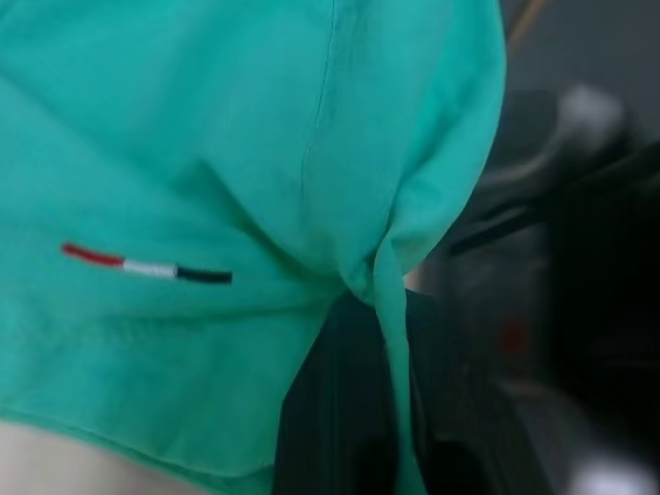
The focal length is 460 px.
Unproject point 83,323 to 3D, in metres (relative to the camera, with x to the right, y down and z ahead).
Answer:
(-0.054, 0.017, 0.100)

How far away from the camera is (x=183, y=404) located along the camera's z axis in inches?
3.76

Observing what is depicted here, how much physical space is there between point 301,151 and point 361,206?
0.80 inches

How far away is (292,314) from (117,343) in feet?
0.13

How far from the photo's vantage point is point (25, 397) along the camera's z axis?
0.321 feet

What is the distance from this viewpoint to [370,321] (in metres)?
0.07

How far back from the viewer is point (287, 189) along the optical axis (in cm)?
9.7

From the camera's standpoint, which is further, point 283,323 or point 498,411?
point 283,323

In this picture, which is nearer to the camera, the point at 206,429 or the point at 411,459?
the point at 411,459

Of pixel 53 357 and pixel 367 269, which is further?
pixel 53 357

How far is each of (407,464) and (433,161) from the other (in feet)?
0.17

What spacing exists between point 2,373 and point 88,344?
1.8 cm

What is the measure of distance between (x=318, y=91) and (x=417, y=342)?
0.06 m

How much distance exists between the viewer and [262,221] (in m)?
0.10

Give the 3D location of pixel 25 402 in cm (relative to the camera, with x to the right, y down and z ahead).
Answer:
(-6.5, 3.3, 9.8)

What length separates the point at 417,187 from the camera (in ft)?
0.27

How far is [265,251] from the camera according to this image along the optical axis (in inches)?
3.92

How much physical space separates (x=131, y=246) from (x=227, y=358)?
33 mm

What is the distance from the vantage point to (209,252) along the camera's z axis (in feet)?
0.33

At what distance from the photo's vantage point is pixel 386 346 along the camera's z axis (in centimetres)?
7.0

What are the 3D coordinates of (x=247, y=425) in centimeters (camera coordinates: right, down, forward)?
(-1.7, 3.6, 9.2)
